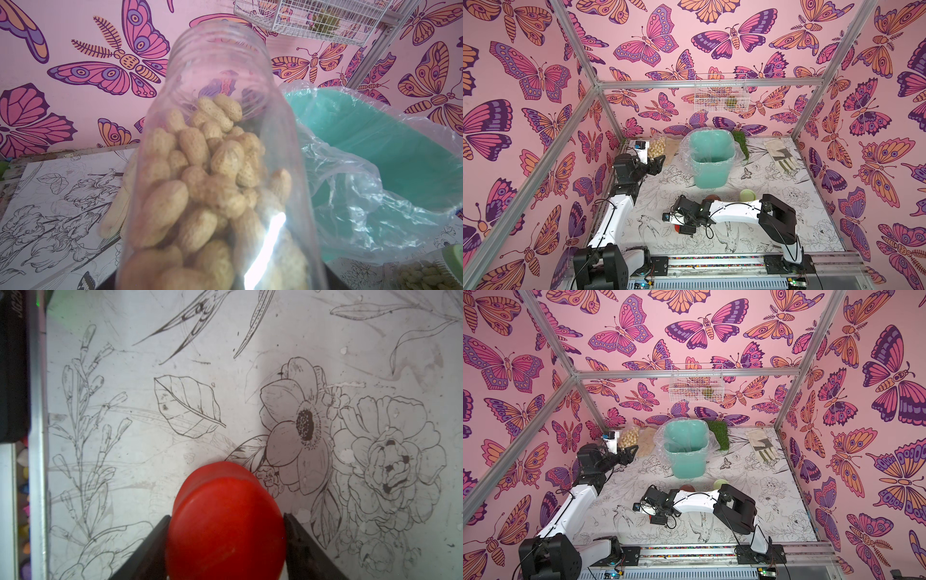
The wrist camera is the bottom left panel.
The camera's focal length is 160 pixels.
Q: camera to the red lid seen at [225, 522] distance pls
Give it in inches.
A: around 3.2in
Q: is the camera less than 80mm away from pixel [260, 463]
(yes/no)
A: no
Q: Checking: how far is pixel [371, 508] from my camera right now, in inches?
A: around 5.3in
